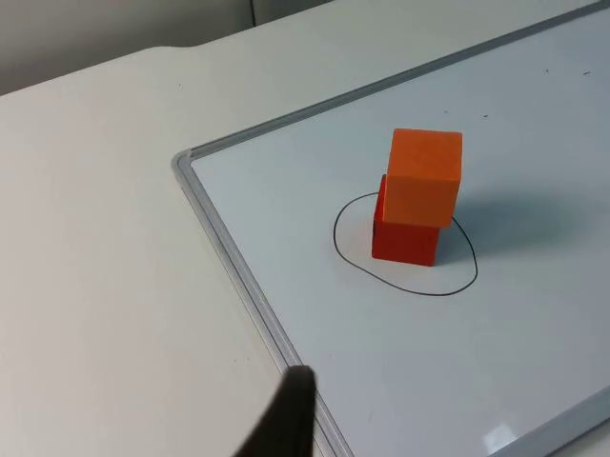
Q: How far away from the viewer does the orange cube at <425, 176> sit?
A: Approximately 15.6 inches.
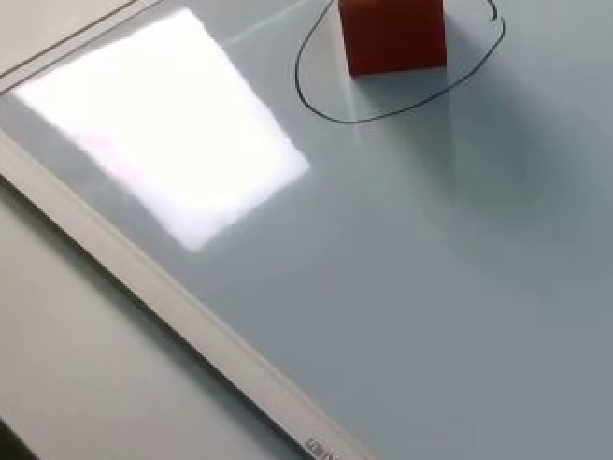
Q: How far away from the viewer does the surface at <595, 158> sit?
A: Approximately 20.3 inches.
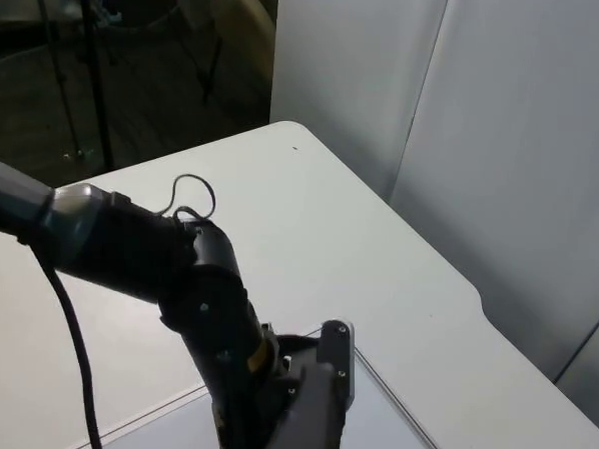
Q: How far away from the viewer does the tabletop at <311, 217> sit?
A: Approximately 38.1 inches.
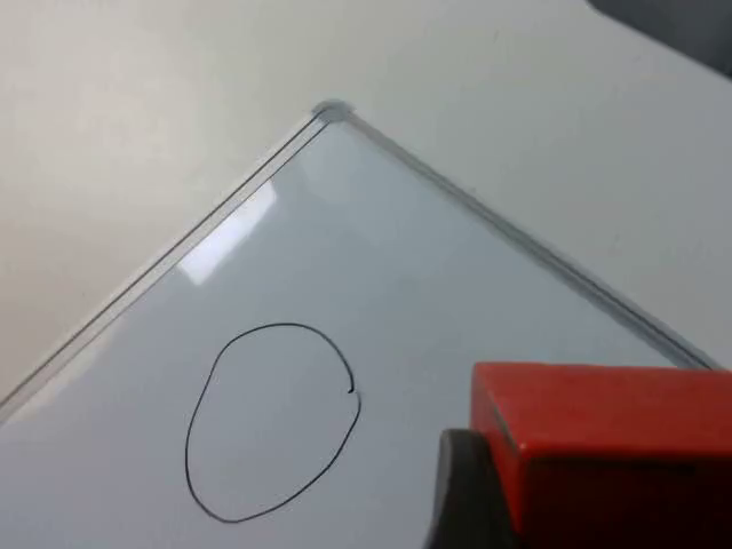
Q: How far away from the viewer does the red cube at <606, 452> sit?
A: Approximately 3.5 inches.
